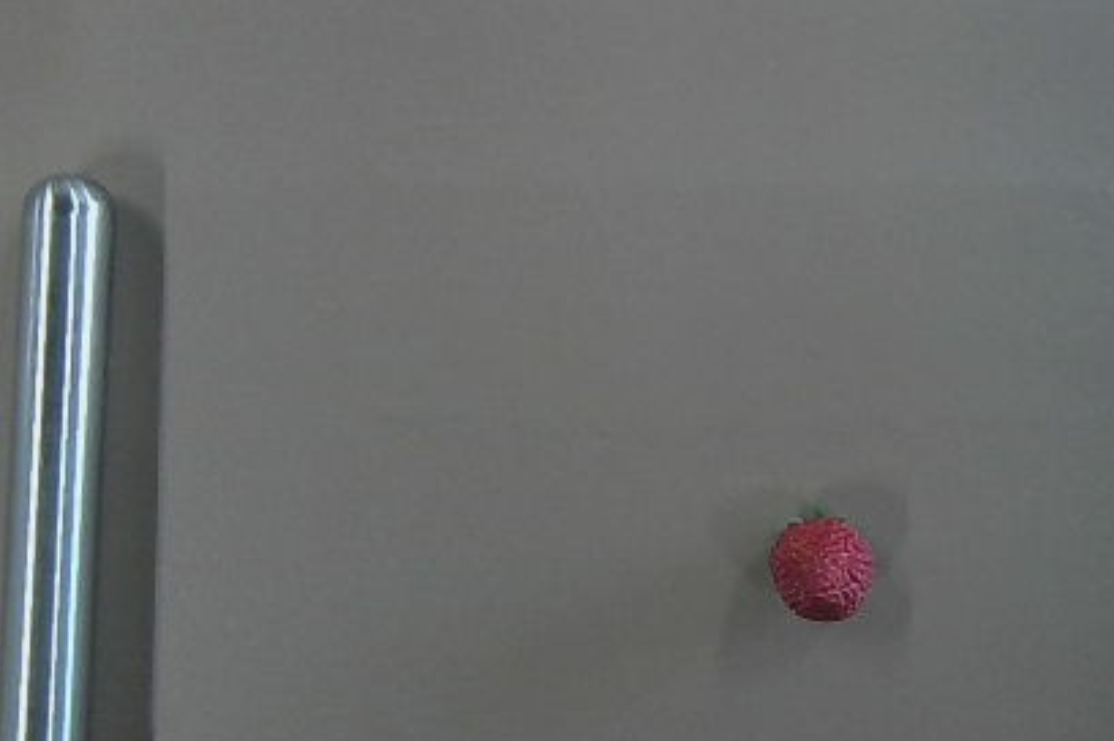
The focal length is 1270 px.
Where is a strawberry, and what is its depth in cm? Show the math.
Position in the image: (821, 562)
Opposite edges: (785, 530), (860, 605)
Size in the image = √((860 - 785)² + (605 - 530)²) = 106 px
True size ≈ 3.1 cm
Distance = focal length · true size / size in the image = 1270 · 3.1 / 106 = 37.1 cm
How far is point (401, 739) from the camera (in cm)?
38.1
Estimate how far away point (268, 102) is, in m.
0.379
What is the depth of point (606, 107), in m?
0.390
